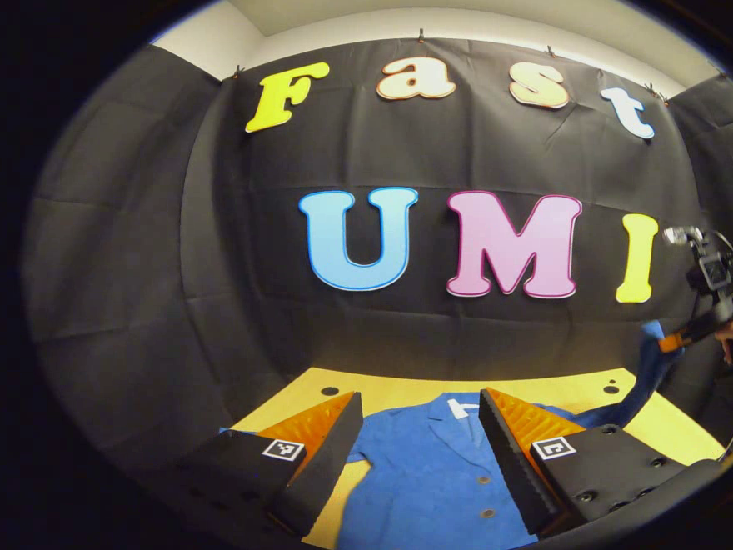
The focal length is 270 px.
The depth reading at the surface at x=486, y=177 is 0.580 meters.
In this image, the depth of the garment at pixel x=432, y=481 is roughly 0.338 meters.
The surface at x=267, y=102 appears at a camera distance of 0.687 meters.
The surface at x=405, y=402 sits 0.662 meters from the camera.
